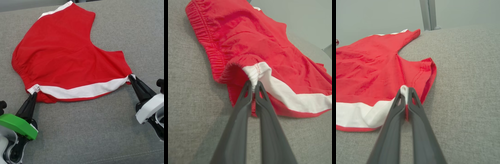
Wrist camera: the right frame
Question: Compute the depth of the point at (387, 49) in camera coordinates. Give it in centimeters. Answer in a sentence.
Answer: From the lens, the point at (387, 49) is about 24.2 centimeters away.

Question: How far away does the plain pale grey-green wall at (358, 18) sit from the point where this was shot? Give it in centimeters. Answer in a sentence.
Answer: Seen from the camera, the plain pale grey-green wall at (358, 18) lies at a depth of 60.7 centimeters.

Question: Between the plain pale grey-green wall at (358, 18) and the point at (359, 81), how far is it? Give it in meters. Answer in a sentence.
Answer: Measured in 3D, the distance from the point at (359, 81) to the plain pale grey-green wall at (358, 18) is 0.615 meters.

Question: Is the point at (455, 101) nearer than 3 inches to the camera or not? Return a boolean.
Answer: false

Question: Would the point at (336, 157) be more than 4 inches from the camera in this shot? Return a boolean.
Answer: true

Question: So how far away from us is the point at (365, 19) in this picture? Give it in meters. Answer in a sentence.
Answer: Relative to the camera, the point at (365, 19) sits at a depth of 0.611 meters.

